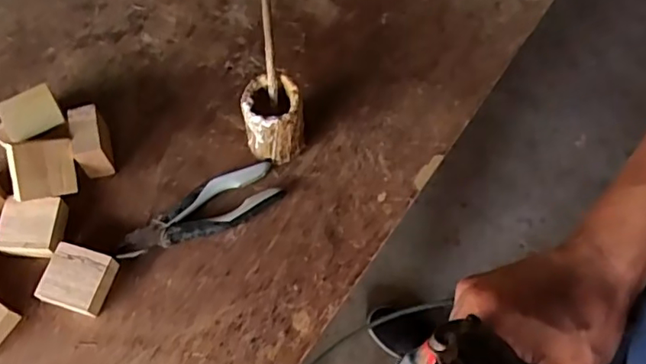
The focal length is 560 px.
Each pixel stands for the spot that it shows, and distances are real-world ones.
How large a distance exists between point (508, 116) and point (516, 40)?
27.23 inches

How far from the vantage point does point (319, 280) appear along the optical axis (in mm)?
595

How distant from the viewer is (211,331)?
568mm

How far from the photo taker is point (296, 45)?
0.703m

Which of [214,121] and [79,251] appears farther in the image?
[214,121]

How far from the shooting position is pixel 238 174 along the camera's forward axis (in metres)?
0.622

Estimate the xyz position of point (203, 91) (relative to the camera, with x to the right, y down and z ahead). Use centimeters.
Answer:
(-14.8, -11.2, 68.5)

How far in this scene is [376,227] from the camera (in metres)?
0.622

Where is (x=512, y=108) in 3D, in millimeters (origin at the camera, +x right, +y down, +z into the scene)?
(451, -174, 1375)

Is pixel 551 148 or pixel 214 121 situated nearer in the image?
pixel 214 121

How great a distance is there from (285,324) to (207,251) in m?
0.117

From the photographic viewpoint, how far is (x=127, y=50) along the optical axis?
0.697 metres

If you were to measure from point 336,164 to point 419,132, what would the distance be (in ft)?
0.349

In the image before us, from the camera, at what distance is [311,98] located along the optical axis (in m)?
0.683

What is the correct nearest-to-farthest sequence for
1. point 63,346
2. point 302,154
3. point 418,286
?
point 63,346
point 302,154
point 418,286

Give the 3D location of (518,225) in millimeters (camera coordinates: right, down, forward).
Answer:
(465, 105, 1371)

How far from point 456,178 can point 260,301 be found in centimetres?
88.7

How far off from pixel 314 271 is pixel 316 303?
3.6 centimetres

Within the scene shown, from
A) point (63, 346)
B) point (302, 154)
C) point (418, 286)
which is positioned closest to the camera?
point (63, 346)

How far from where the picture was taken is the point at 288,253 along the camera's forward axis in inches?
23.94

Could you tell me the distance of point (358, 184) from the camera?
63.9 centimetres

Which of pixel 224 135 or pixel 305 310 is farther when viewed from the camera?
pixel 224 135

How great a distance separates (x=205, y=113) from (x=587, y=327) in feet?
1.579
